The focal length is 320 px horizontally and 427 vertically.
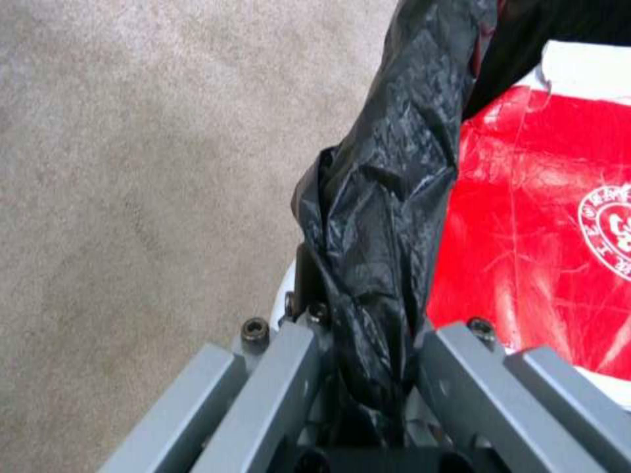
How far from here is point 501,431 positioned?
0.063 m

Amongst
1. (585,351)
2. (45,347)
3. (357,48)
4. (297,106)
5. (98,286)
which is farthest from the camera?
(357,48)

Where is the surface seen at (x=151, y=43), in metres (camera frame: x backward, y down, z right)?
(-0.550, -0.250, -0.283)

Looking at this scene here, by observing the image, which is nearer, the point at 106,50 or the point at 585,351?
the point at 585,351

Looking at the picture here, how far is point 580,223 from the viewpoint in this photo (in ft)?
0.418

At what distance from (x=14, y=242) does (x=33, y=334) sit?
93 mm

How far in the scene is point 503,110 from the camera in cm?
13.5

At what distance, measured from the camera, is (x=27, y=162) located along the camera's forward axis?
421 mm

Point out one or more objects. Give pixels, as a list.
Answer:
- black liner [381, 216]

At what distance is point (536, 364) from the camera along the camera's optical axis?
0.074m

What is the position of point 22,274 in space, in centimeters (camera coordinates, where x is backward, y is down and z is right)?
(-38.5, 3.5, -35.6)

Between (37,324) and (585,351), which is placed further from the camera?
(37,324)

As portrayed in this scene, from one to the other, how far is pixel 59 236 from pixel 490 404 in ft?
1.655

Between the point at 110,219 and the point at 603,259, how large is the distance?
507mm

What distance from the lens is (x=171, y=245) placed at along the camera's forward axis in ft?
1.526

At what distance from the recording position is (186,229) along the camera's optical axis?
480 mm

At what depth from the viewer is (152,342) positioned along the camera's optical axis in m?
0.422

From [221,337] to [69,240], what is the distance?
21.8 centimetres
